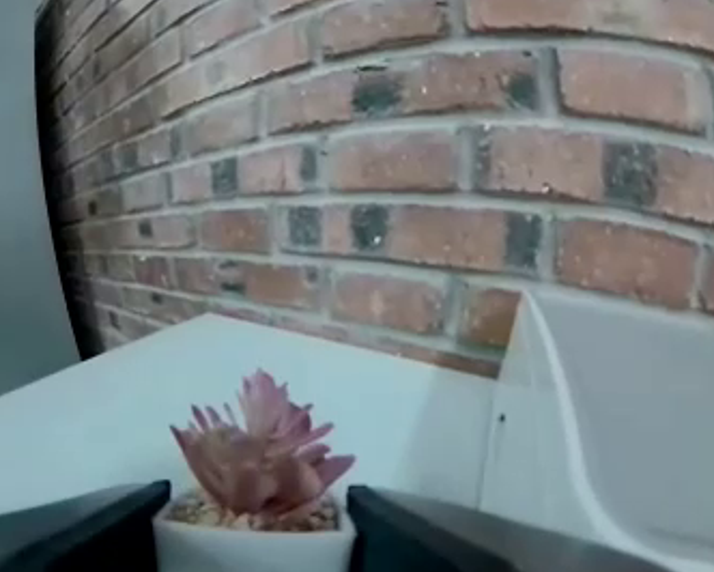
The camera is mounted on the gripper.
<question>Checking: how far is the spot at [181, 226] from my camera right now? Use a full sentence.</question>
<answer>The spot at [181, 226] appears at a camera distance of 38 cm.</answer>
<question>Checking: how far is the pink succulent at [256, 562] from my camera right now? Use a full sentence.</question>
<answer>The pink succulent at [256, 562] appears at a camera distance of 6 cm.</answer>
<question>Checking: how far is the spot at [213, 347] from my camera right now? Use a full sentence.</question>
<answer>The spot at [213, 347] appears at a camera distance of 30 cm.</answer>
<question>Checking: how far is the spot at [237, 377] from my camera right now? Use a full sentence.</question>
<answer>The spot at [237, 377] appears at a camera distance of 25 cm.</answer>
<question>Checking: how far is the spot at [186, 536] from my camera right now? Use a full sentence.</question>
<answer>The spot at [186, 536] appears at a camera distance of 6 cm.</answer>
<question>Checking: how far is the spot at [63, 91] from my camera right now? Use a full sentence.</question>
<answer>The spot at [63, 91] appears at a camera distance of 44 cm.</answer>
